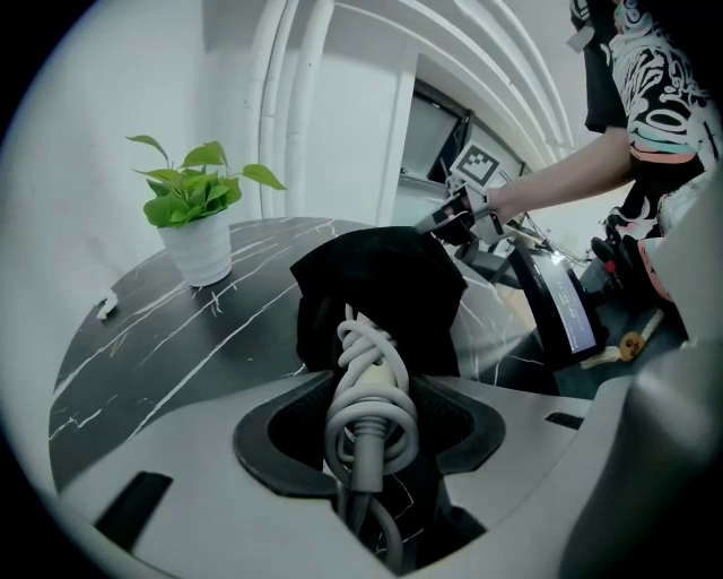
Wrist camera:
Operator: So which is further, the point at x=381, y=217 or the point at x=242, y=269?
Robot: point at x=381, y=217
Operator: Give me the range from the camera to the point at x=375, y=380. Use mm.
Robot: 98
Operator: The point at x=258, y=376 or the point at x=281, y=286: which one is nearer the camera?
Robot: point at x=258, y=376
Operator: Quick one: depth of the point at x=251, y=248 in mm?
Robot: 312
